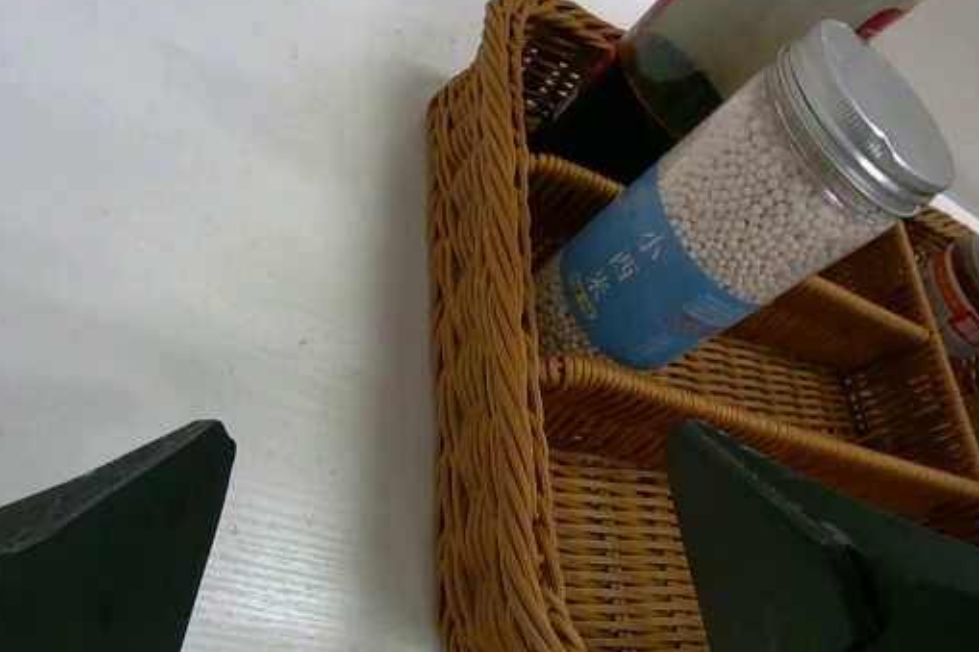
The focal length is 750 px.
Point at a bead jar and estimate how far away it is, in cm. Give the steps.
Location: (733, 210)
Endpoints: (549, 348), (911, 86)
Apparent span = sqrt((911 - 549)^2 + (348 - 86)^2) = 447 px
Actual span ≈ 13.6 cm
Distance from the camera = focal length * actual span / apparent span = 750 * 13.6 / 447 = 22.8 cm
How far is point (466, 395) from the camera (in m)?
0.25
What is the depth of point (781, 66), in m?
0.20
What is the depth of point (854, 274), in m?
0.43
